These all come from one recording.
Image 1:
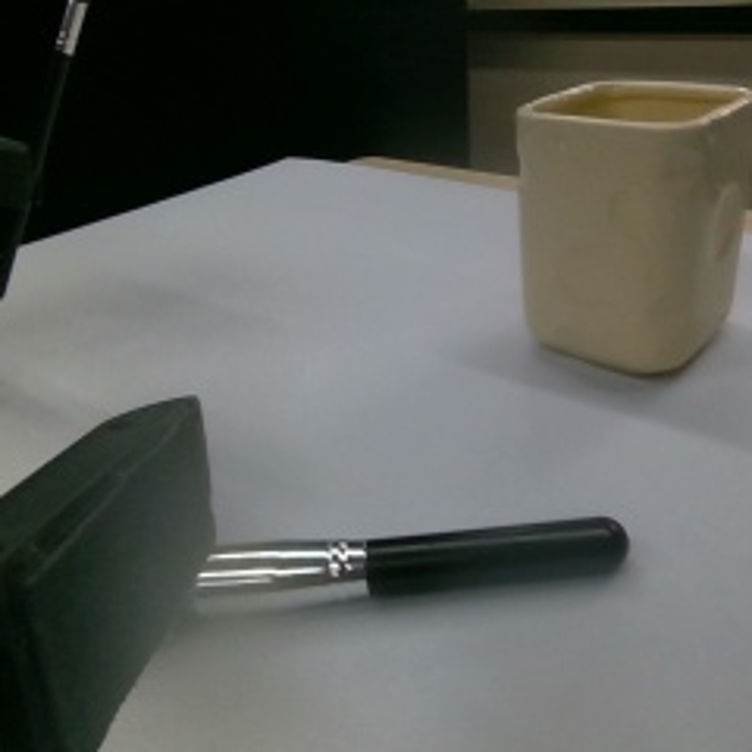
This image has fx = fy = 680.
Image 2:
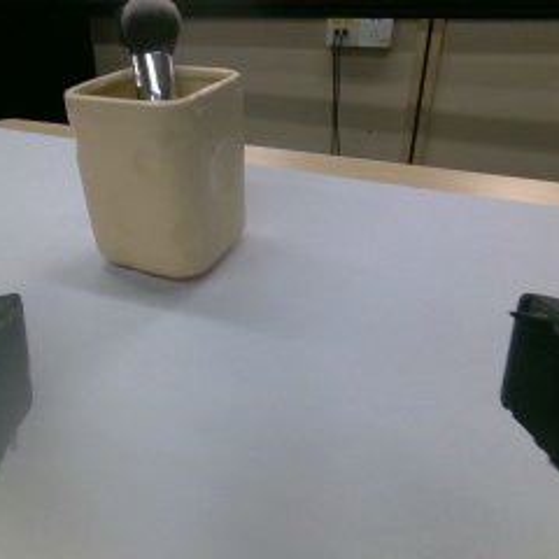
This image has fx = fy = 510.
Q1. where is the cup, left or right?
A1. Left

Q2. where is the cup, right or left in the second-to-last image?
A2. Right

